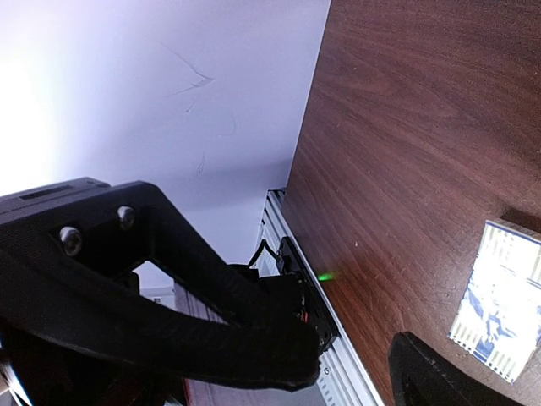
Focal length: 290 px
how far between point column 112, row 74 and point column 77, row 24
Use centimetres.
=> 10.0 centimetres.
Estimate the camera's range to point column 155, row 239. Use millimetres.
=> 83 millimetres.
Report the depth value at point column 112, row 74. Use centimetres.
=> 36.2 centimetres.
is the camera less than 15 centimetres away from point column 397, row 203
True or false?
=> False.
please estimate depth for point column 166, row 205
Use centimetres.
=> 8.8 centimetres.
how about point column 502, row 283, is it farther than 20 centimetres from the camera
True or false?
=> False.
